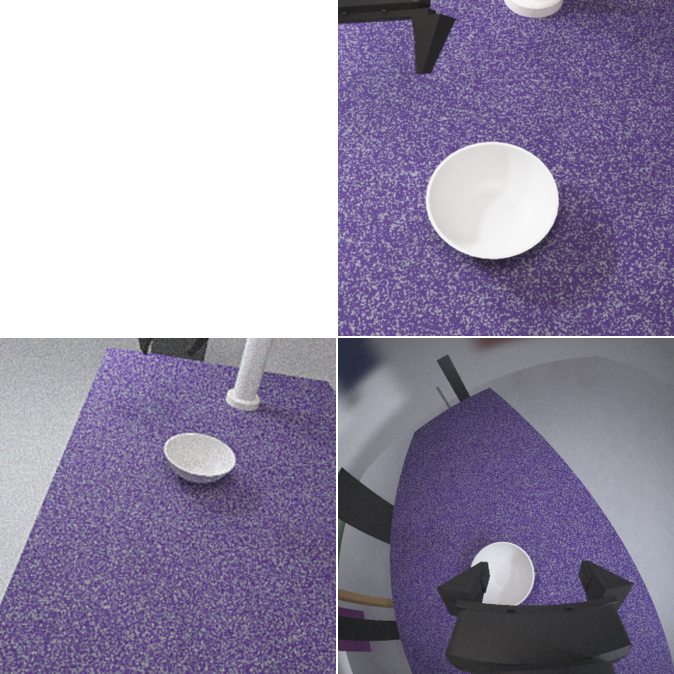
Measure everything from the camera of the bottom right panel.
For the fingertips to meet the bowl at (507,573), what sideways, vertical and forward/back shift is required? left 4.5 cm, down 15.6 cm, forward 15.7 cm
